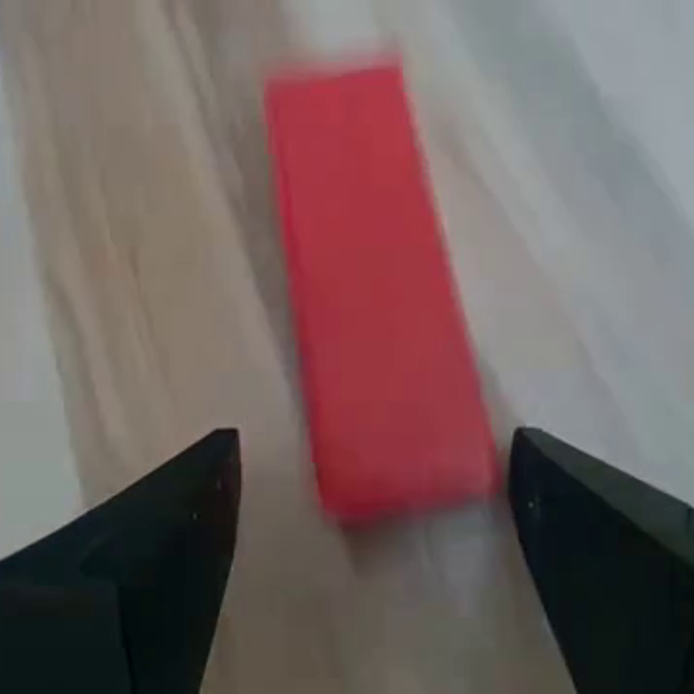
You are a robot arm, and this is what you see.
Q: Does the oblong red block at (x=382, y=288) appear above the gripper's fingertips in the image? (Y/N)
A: Y.
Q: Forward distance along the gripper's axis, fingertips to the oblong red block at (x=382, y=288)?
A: Measured along the approach axis, the fingertips are short of the oblong red block at (x=382, y=288) by 0.018 metres.
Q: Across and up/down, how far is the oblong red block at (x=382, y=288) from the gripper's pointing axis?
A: In the gripper frame, pointing the fingers straight at the oblong red block at (x=382, y=288) calls for a shift of 0.002 metres right and 0.025 metres up.
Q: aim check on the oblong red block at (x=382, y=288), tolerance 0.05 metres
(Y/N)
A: Y
